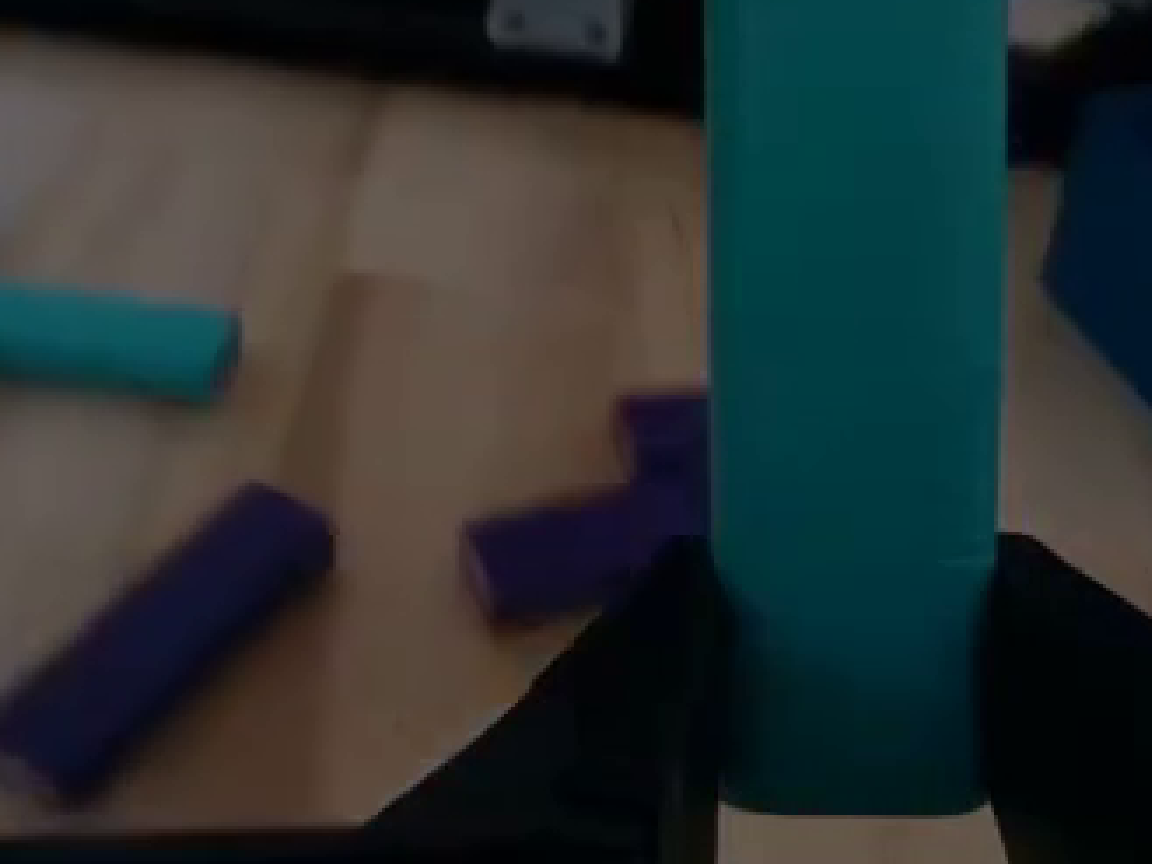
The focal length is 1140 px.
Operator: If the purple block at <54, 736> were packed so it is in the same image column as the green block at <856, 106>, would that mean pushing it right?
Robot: Yes.
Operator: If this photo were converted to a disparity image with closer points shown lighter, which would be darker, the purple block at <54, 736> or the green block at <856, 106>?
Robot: The purple block.
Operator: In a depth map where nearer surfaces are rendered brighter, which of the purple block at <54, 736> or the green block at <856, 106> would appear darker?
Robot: The purple block.
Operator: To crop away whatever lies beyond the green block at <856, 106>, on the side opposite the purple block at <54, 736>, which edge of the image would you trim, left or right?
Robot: Right.
